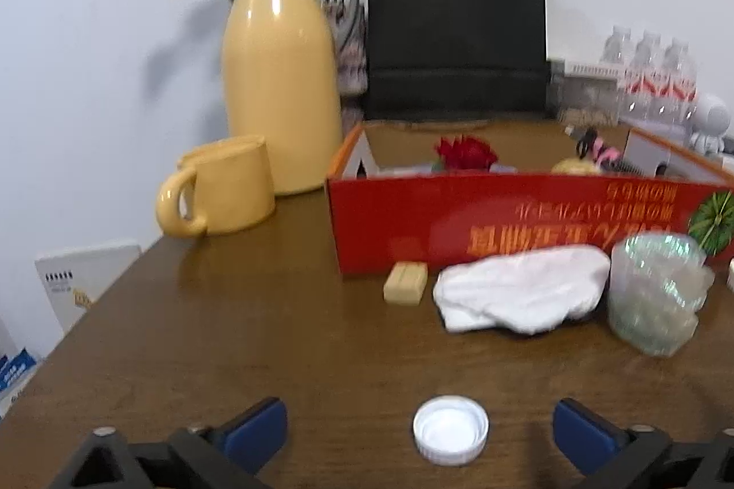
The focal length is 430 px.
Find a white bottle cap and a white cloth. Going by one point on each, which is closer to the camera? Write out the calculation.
White bottle cap: at (451, 424), depth ~ 16.9 cm
White cloth: at (524, 292), depth ~ 23.6 cm
Compare the depths: 16.9 < 23.6
Answer: white bottle cap
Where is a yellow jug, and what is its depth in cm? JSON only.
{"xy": [279, 67], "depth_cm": 39.2}
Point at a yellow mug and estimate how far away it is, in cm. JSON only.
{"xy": [225, 184], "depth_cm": 35.8}
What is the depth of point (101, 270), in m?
0.82
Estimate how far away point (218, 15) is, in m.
0.56
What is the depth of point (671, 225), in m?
0.27
